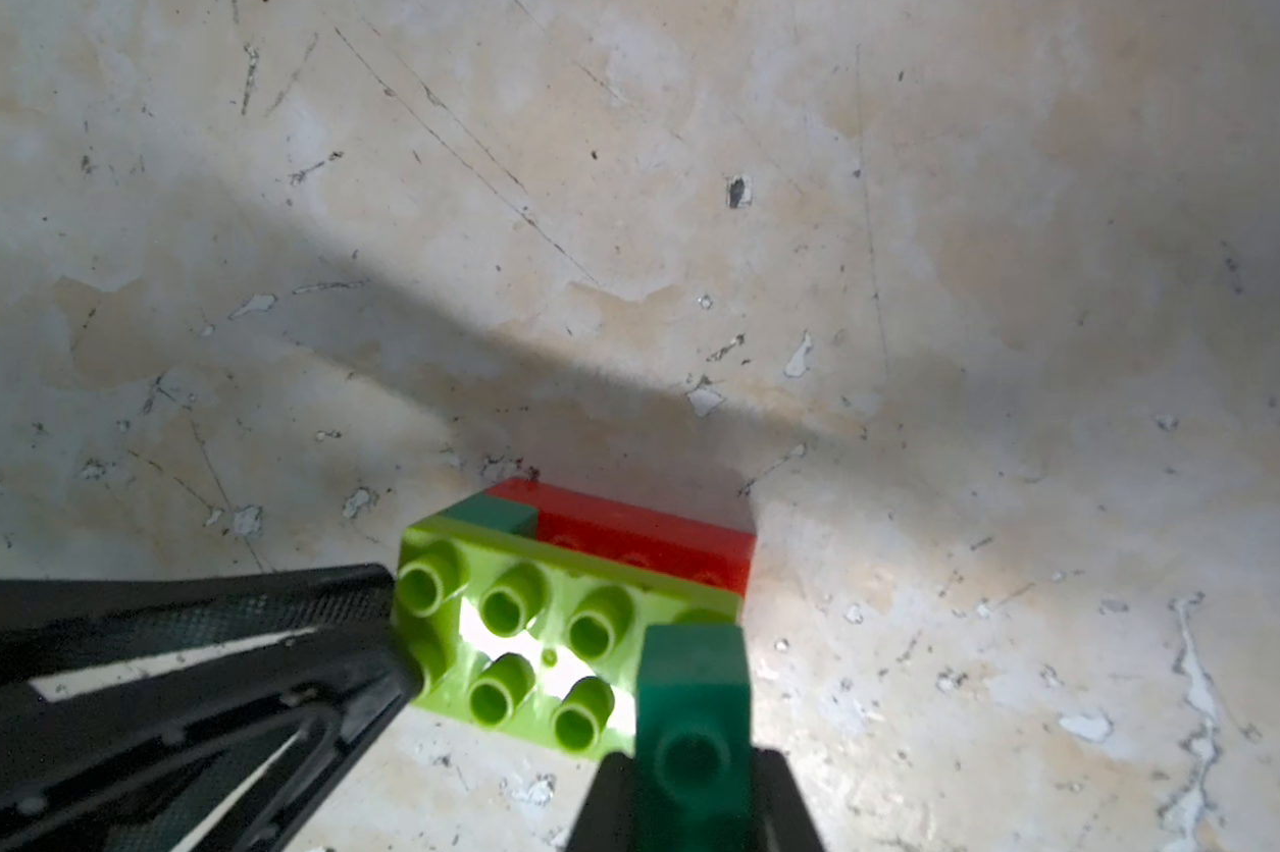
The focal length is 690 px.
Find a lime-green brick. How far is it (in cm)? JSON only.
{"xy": [510, 615], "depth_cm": 12.1}
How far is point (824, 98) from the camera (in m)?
0.153
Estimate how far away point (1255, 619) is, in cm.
14.6
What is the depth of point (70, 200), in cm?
18.9
